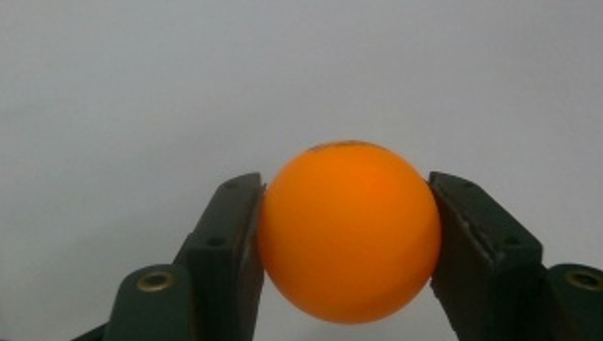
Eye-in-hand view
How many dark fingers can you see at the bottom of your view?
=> You can see two dark fingers.
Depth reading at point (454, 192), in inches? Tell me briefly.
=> Somewhere near 3.4 inches.
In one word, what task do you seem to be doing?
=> Grasping
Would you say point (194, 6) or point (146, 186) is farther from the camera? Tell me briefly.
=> Looks like point (194, 6).
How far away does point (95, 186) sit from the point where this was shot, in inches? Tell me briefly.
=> About 7.7 inches from the camera.
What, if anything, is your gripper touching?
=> An orange ball
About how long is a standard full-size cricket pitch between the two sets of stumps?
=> About 20 metres (22 yards)
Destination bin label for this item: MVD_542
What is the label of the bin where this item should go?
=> MVD_542
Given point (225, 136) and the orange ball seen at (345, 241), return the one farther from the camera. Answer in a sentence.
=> It would be point (225, 136).
